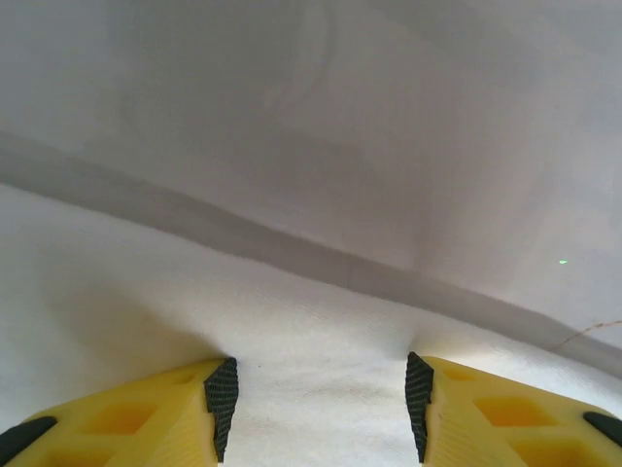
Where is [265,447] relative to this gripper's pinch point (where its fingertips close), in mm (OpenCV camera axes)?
(-14, 24, 10)

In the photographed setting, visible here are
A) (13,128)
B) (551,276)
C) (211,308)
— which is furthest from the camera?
(551,276)

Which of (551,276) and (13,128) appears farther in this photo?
(551,276)

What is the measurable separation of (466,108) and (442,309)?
0.050 metres

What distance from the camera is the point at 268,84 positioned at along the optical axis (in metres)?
0.062

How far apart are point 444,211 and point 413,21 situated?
38 millimetres

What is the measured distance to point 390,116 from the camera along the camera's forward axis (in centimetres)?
7.0

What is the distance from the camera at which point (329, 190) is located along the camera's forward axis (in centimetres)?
7.4

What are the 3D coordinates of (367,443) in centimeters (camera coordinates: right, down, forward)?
(1.7, 6.4, 11.6)

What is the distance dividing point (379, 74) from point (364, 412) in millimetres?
89

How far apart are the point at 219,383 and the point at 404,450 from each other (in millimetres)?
74

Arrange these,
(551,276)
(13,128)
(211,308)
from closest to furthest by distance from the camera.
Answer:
(13,128)
(211,308)
(551,276)

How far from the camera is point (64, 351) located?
78mm

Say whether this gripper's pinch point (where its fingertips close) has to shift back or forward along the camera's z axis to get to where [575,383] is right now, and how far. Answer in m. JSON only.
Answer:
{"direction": "forward", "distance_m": 0.035}

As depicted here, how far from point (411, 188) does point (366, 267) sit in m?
0.020

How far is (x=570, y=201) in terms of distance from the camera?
0.293 ft

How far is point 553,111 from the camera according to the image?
0.077 metres

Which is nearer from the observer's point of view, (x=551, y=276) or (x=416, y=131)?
(x=416, y=131)

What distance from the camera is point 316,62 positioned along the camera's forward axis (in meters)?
0.062

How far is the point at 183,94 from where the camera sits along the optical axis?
60mm

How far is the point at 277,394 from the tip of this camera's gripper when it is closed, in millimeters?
12

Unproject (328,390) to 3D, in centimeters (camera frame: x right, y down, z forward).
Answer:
(0.5, 4.1, 10.0)

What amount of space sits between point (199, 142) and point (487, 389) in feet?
0.227

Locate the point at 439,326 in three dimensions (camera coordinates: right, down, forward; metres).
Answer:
(0.033, 0.024, 0.099)

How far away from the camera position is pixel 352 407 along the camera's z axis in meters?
0.106

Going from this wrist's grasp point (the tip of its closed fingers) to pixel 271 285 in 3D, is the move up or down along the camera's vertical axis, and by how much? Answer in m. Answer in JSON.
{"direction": "up", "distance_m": 0.024}
